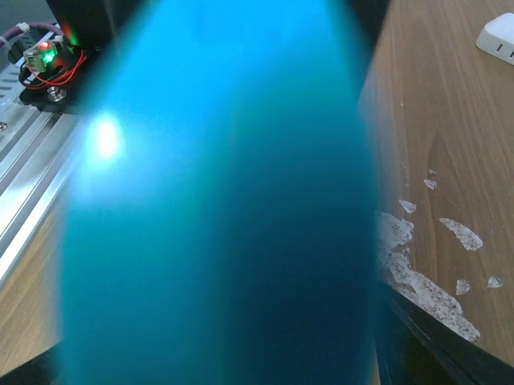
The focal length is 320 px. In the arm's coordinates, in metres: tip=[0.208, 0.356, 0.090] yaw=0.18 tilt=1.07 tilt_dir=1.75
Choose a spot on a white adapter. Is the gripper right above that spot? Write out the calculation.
White adapter: at (495, 40)
Spot straight below the gripper: (260, 347)
Error right in the image ≈ 0.223 m
Error up in the image ≈ 0.257 m
Image right, in the arm's axes = (cos(yaw), sin(yaw)) = (cos(0.18), sin(0.18)) = (0.984, 0.179)
Image up, in the arm's axes = (-sin(yaw), cos(yaw)) = (-0.179, 0.984)
Move = error right * image right + error up * image up = 0.223 * (0.984, 0.179) + 0.257 * (-0.179, 0.984) = (0.173, 0.293) m
New position = tip + move = (0.208, 0.356) + (0.173, 0.293) = (0.381, 0.649) m
Length of the move = sqrt(0.173^2 + 0.293^2) = 0.340 m
Lined up (within 0.02 m)? 0.340 >= 0.02, so no
